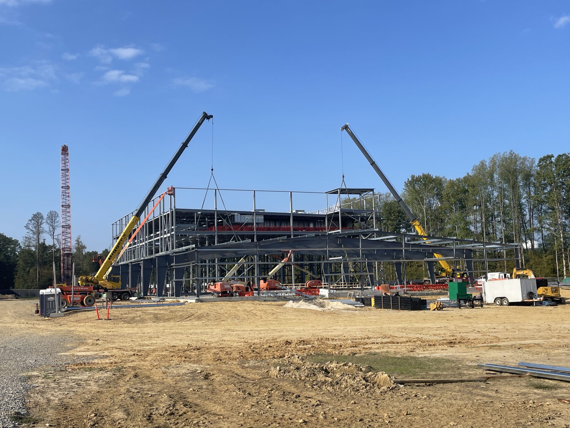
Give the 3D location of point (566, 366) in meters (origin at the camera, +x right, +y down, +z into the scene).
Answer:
(6.67, 3.62, 11.97)

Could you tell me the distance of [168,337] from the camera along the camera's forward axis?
20.6 meters

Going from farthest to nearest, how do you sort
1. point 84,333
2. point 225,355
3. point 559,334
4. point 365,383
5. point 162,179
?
point 162,179 > point 84,333 > point 559,334 > point 225,355 > point 365,383

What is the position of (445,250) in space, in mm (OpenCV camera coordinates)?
(18348, 4185, 57688)

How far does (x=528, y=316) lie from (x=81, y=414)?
997 inches

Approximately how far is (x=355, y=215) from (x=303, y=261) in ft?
31.6

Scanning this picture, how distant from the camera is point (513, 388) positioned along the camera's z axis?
9812mm

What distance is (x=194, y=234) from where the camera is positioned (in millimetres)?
56875

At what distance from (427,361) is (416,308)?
2201 cm

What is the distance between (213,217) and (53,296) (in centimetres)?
3225

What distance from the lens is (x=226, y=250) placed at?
4403cm

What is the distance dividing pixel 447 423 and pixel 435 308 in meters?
27.7

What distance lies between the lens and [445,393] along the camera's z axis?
9.59m

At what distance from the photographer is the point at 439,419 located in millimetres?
7910

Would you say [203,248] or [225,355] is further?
[203,248]

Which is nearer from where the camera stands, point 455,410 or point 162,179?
point 455,410

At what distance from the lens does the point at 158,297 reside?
4966 centimetres

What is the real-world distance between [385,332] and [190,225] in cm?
4206

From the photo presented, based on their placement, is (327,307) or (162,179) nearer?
(327,307)

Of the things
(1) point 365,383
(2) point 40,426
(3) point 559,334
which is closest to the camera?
(2) point 40,426

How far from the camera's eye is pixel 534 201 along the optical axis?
75.0 m

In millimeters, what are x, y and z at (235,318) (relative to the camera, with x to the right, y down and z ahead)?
(-2915, 6208, 29984)

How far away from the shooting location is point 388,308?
118 ft
